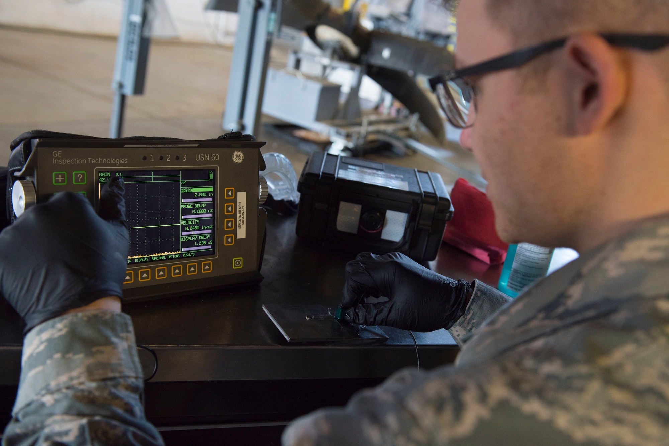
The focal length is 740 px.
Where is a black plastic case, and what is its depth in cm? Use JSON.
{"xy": [372, 201], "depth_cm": 102.8}
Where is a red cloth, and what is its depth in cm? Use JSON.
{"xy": [474, 225], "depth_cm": 111.7}
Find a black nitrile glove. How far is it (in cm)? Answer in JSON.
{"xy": [402, 294], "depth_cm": 86.0}
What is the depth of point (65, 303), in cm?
66.9
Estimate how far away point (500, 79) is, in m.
0.618
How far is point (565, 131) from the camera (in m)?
0.587
